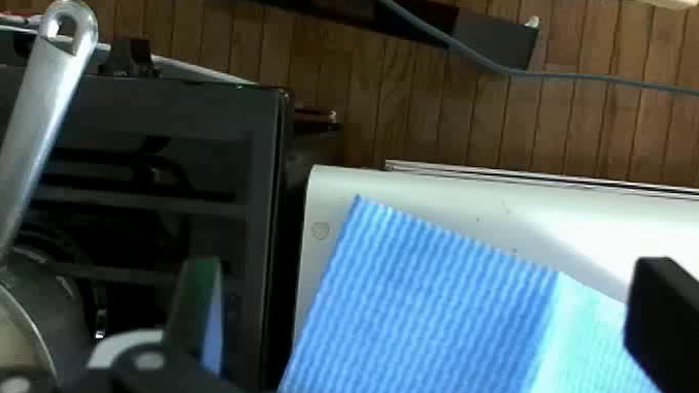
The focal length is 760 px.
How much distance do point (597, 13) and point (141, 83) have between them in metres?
1.083

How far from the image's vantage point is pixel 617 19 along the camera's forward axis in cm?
137.7

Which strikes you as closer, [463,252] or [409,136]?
[463,252]

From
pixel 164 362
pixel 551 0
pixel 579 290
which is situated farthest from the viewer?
pixel 551 0

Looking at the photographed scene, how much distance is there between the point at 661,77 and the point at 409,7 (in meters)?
0.480

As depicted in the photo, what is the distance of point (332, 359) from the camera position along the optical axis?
1.583 ft

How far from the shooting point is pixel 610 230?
0.512 m

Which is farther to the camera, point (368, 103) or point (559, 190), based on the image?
point (368, 103)

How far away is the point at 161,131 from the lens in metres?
0.491

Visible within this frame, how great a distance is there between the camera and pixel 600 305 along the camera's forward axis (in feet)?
1.576

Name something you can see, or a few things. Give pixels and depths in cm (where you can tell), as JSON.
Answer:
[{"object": "white desk", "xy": [659, 227], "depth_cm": 51.1}, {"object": "dark cable", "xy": [608, 77]}, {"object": "wooden floor", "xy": [651, 135], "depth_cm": 137.6}]

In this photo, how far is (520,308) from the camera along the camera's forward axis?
1.523ft

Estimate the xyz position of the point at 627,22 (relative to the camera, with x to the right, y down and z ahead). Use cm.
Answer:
(48.2, -30.5, 137.7)

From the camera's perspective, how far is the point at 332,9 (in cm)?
119.5

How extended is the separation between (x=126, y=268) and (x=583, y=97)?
3.487ft

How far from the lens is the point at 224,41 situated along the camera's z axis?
54.08 inches

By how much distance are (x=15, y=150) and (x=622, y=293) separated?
38.8 centimetres

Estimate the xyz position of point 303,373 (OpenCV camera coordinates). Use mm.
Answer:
(-30, 114, 484)
